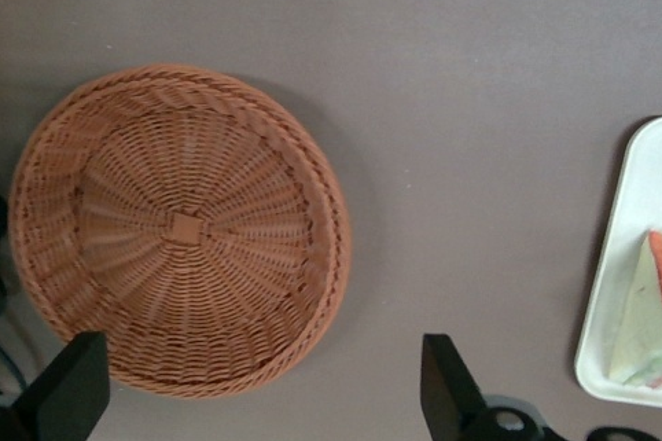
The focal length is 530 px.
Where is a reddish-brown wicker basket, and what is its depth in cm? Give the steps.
Position in the image: (181, 228)
Opposite edges: (41, 123), (320, 334)
Apparent size = sqrt((320 - 41)^2 + (334 - 123)^2) = 350 px
Real size: about 28.8 cm
Distance = focal length * real size / apparent size = 530 * 28.8 / 350 = 43.6 cm
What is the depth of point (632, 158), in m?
0.448
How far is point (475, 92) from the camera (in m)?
0.452
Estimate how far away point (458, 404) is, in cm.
11.2
